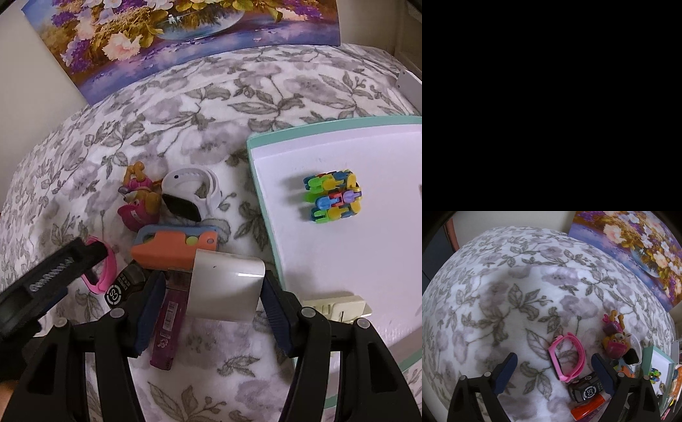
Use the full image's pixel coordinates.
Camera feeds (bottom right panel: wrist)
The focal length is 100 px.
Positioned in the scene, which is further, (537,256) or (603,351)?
(537,256)

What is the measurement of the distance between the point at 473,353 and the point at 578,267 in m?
0.269

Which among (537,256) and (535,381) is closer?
(535,381)

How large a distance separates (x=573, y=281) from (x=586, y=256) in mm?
130

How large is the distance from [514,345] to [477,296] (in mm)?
125

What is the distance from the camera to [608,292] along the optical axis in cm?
18.6

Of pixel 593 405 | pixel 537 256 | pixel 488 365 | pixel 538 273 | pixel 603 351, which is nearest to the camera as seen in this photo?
pixel 593 405

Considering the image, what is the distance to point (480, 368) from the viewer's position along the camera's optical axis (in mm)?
113

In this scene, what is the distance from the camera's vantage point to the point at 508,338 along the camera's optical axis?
0.442ft

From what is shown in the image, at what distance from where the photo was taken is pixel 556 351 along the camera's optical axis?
13.9cm

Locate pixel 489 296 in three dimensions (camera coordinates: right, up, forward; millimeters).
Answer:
(-117, 53, 149)

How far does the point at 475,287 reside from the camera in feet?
0.493

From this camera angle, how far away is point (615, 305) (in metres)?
0.179

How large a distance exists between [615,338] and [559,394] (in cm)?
12.0

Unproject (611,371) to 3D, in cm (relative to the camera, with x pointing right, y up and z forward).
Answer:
(5.0, -4.0, 6.9)

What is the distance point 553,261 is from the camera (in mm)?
196

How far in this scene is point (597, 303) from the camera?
17.5cm
